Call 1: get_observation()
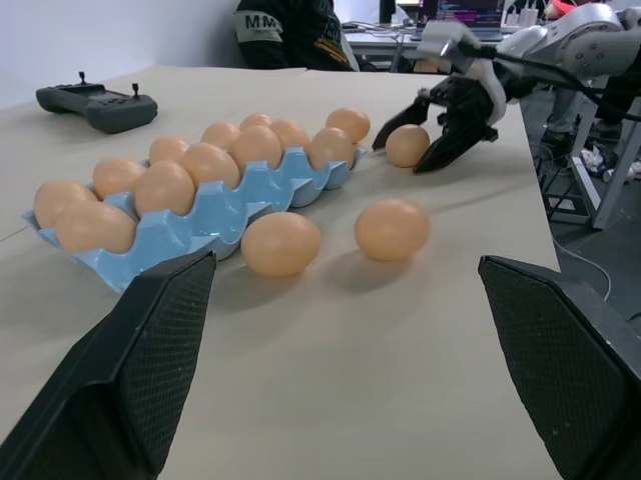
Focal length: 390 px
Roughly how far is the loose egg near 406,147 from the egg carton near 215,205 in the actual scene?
0.193 m
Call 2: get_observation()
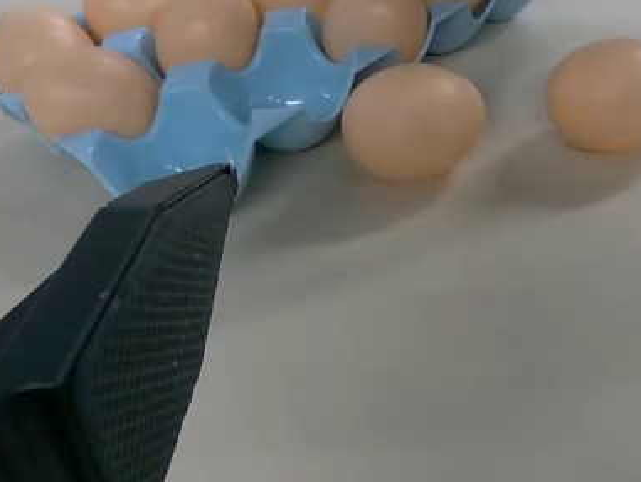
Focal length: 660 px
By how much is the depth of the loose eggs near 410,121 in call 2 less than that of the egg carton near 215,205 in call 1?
0.054 m
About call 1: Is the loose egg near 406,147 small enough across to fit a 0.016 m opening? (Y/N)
N
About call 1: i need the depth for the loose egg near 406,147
0.365 m
